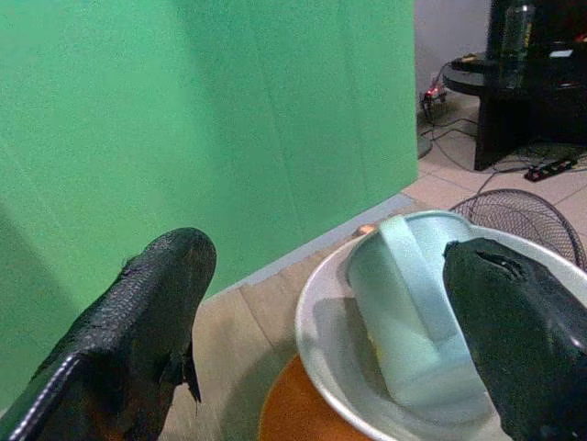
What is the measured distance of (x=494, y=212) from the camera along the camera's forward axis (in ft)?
2.457

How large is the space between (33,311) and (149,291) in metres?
0.297

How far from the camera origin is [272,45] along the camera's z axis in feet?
0.999

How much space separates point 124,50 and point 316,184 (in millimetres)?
207

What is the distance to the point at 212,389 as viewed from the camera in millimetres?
299

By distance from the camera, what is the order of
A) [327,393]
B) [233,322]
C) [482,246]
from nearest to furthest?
[482,246], [327,393], [233,322]

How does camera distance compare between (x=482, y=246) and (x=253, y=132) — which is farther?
(x=253, y=132)

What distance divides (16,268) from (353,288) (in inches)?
9.77

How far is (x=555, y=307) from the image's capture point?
66mm

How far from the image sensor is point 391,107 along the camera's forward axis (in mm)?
390

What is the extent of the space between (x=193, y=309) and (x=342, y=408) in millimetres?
120

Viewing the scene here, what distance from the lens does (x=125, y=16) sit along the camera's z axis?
0.247 metres

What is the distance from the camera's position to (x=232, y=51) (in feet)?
0.954

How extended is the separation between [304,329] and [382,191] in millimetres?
237

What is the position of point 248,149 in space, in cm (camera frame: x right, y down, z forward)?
(-4.3, -6.4, 33.1)

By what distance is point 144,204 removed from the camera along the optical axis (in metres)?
0.304

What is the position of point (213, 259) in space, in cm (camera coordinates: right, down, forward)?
(-2.2, 1.0, 9.9)

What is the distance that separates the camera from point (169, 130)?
0.290 metres

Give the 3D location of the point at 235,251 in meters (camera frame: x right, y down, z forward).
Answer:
(-0.060, 0.030, 0.368)

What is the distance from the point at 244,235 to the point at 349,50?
0.200 m

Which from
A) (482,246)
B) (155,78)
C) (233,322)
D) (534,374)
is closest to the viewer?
(534,374)

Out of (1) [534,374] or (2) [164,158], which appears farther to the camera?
(2) [164,158]

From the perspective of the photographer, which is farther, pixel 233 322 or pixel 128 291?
pixel 233 322
